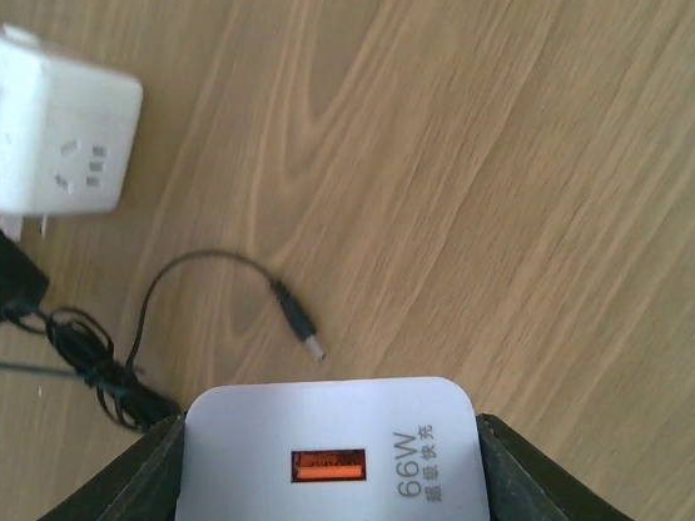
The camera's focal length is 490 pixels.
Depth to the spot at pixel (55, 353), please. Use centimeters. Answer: It's roughly 24.8 centimeters from the lens.
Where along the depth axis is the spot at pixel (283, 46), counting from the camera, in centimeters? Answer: Maybe 18.4 centimeters.
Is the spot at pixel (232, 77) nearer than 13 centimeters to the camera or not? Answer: No
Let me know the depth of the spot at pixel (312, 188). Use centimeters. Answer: Roughly 18.7 centimeters from the viewpoint.
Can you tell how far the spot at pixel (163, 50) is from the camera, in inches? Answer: I'd estimate 7.9 inches.
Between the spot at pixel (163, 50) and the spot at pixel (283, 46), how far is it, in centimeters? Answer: approx 5.6 centimeters
